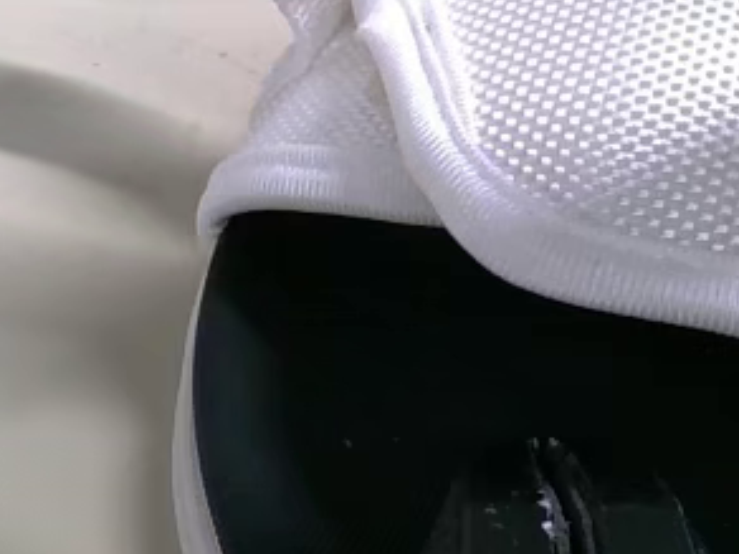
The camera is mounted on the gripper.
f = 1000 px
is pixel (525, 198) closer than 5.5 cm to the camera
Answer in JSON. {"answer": false}
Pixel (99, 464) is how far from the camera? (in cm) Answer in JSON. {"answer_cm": 11.2}
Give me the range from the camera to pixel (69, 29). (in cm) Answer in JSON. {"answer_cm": 17.5}
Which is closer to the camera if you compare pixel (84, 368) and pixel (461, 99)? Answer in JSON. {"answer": "pixel (461, 99)"}
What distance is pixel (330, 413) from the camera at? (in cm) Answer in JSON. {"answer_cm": 10.5}
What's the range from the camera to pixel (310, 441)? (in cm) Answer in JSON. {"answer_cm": 10.4}
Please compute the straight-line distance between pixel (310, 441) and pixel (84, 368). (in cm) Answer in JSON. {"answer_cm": 3.4}
